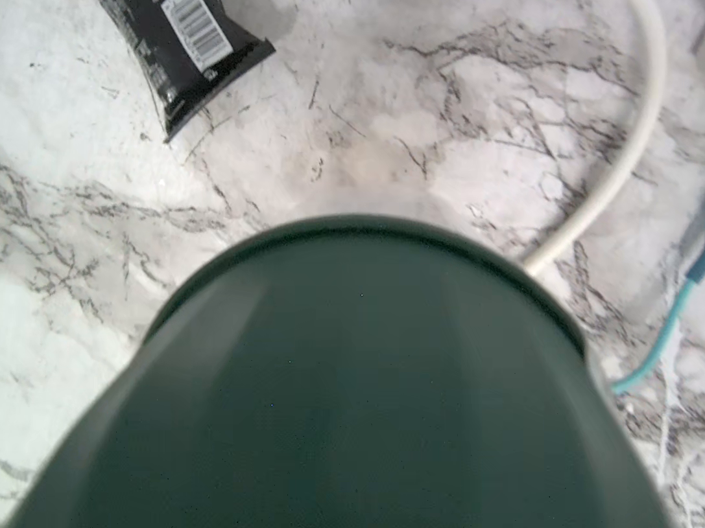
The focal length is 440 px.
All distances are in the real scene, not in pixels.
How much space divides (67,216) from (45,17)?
3.11 inches

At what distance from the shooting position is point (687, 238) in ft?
0.605

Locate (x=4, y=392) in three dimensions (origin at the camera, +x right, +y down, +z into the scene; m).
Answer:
(-0.176, 0.059, 0.223)

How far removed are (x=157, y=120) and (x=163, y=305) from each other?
7.8 centimetres

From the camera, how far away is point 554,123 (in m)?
0.174

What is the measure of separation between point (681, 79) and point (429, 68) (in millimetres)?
99

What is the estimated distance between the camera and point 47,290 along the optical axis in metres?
0.206

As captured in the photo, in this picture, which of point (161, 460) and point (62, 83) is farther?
point (62, 83)

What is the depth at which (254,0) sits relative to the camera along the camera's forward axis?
0.166m

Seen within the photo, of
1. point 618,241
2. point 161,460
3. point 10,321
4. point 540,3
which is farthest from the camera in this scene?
point 10,321

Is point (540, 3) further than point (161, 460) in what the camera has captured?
Yes

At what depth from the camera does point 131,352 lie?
21.3cm

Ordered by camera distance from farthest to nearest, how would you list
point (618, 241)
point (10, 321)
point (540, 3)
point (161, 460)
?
point (10, 321) > point (618, 241) > point (540, 3) > point (161, 460)

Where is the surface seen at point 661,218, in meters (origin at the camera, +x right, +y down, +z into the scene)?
(0.129, -0.019, 0.183)

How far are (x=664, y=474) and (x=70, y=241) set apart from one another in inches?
11.67

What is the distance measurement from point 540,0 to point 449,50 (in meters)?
0.038

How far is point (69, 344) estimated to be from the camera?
21.3 centimetres

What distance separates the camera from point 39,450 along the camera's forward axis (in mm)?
232

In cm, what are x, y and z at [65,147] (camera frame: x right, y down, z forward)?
(-12.6, -4.8, 18.6)

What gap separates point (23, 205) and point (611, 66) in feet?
0.845

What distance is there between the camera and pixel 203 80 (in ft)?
0.507

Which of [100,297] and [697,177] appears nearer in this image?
[697,177]

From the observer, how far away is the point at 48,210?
7.66 inches
